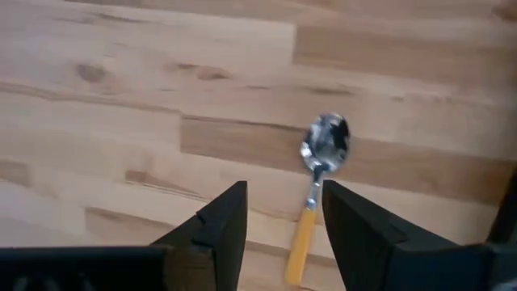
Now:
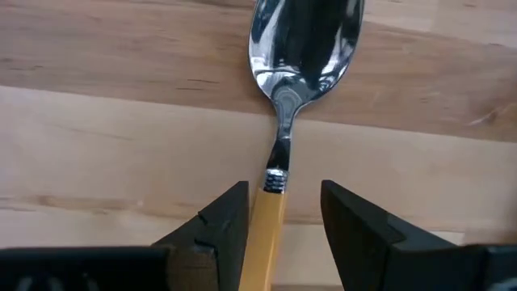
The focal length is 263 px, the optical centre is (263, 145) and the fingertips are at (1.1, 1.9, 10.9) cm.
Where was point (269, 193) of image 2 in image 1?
[307, 211]
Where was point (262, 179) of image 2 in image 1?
[303, 204]
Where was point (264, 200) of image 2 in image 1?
[303, 215]
